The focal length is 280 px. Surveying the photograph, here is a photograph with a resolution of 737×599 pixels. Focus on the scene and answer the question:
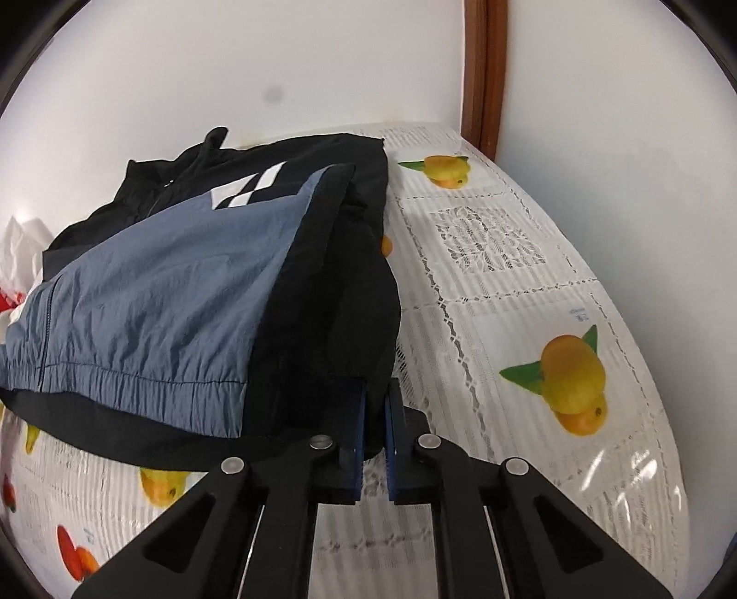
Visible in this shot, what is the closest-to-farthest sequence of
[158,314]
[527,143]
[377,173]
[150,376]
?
[150,376] < [158,314] < [377,173] < [527,143]

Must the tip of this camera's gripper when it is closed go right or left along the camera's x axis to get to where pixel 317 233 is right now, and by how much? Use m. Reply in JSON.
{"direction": "left", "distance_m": 0.031}

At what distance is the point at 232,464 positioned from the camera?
62 mm

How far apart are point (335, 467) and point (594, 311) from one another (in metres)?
0.197

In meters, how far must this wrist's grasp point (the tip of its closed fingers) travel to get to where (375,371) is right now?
0.011

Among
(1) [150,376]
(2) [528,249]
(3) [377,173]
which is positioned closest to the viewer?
(1) [150,376]

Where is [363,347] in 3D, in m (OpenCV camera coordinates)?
(-0.004, 0.017, 0.131)

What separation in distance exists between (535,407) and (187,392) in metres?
0.182

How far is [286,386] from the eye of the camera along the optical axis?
0.390 feet

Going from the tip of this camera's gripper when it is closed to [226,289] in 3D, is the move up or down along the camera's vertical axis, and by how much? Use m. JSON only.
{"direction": "up", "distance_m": 0.049}

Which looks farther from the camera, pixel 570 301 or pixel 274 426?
pixel 570 301

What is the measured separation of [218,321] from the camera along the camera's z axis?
0.145 m

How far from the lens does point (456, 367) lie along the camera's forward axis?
0.144 meters

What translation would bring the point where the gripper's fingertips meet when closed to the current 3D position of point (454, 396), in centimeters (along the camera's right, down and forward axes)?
(4.0, 0.7, 0.5)

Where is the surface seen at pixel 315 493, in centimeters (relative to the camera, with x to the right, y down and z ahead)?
(-1.5, 4.8, 6.2)

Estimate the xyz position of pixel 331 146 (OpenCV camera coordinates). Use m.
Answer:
(-0.046, -0.182, 0.276)

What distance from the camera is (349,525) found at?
0.099 metres

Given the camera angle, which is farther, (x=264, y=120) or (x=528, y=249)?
(x=264, y=120)

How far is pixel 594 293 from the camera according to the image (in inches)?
6.67

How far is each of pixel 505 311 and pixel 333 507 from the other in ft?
0.480

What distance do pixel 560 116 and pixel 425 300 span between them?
326 millimetres

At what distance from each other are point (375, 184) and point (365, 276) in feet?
0.404

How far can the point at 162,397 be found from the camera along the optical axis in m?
0.119

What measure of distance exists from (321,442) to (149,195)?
18.78 inches

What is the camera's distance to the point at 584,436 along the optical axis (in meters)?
0.110

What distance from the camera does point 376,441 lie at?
0.360 feet

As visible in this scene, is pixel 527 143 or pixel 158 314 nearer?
pixel 158 314
